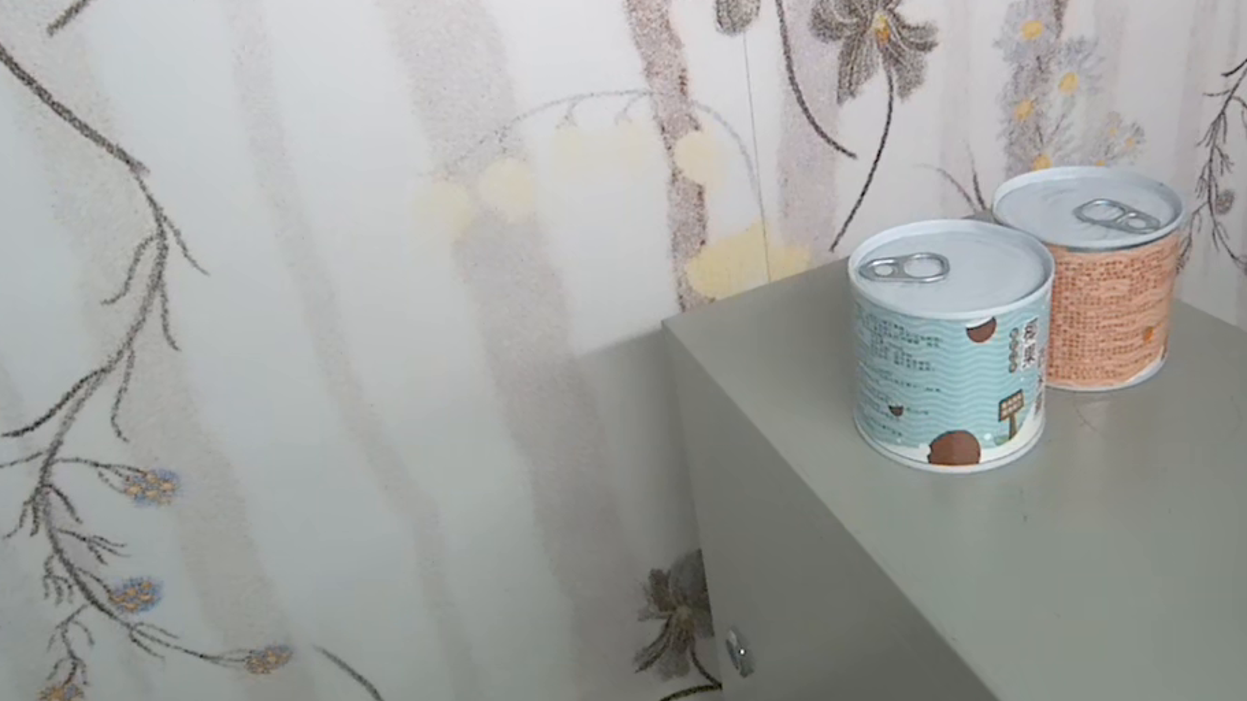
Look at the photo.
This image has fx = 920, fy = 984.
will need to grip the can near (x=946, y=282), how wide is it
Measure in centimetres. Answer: 7 centimeters
